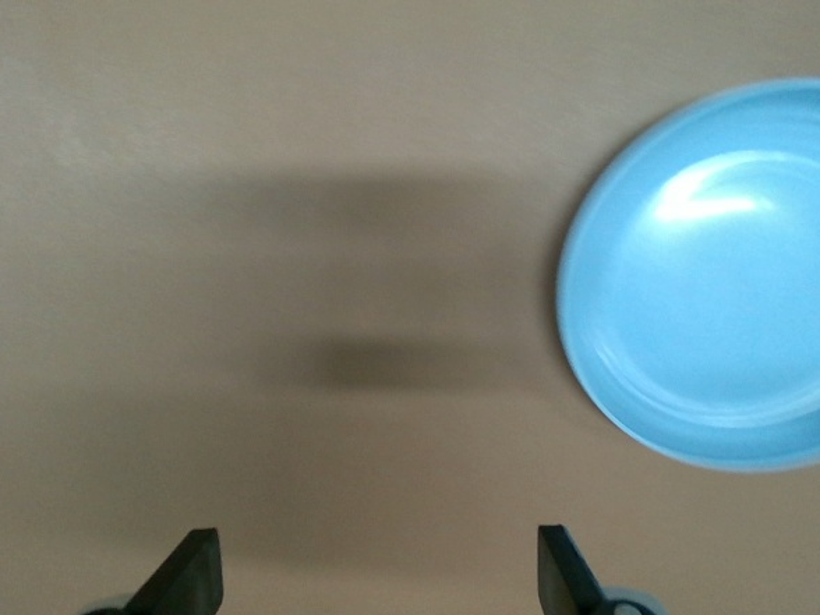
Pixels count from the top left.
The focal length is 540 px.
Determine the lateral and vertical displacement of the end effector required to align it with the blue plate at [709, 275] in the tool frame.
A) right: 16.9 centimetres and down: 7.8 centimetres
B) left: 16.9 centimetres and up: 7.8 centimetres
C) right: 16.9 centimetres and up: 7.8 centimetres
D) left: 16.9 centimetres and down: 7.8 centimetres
C
